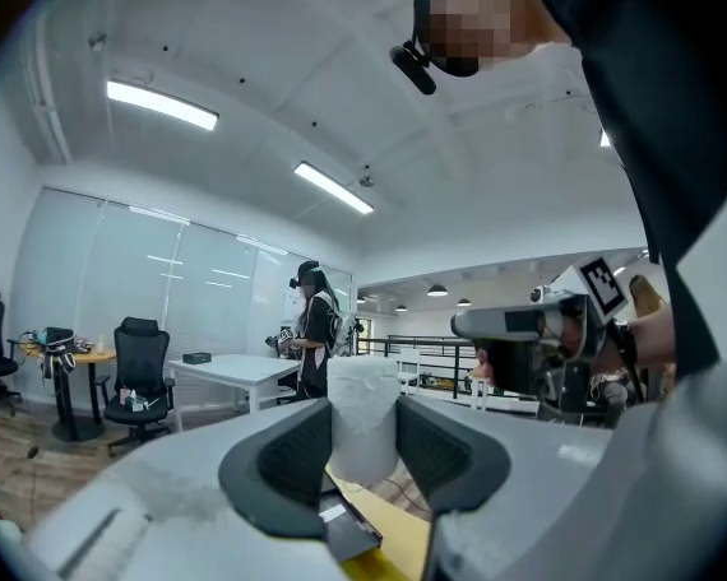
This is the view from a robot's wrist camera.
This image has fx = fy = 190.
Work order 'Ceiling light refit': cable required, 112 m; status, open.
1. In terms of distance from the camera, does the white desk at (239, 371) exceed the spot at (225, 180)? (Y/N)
N.
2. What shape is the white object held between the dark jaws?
It is roughly cylindrical.
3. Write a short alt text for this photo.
A gripper holds a white object in a bright office while a person with a backpack stands near a table.
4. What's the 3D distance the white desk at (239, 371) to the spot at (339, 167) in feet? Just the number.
9.1
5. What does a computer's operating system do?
It manages the computer's hardware and lets other programs run on it.
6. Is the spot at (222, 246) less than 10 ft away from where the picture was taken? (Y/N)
Y.
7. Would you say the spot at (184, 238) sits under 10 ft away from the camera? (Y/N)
Y.
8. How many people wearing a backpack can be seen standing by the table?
Just one
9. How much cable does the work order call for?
The work order calls for 112 m of cable.
